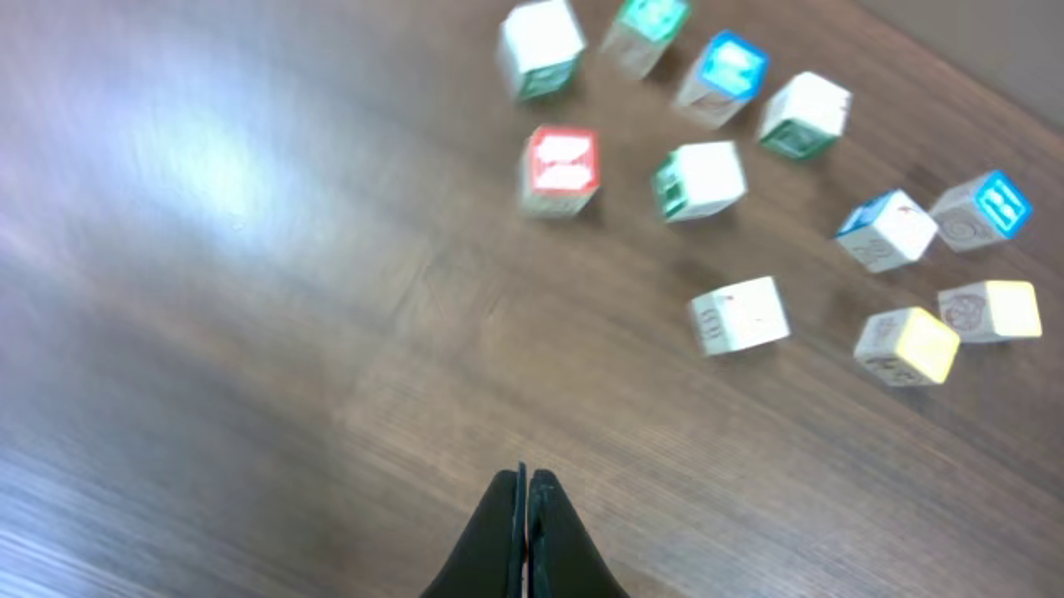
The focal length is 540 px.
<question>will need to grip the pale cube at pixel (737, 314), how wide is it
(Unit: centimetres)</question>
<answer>I'd put it at 3.0 centimetres.</answer>
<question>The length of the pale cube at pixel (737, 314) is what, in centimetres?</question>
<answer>around 4.3 centimetres</answer>
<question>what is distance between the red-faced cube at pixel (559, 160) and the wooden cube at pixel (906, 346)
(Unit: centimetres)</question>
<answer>They're about 19.9 centimetres apart.</answer>
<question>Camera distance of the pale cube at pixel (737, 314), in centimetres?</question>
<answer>Close to 25.5 centimetres.</answer>
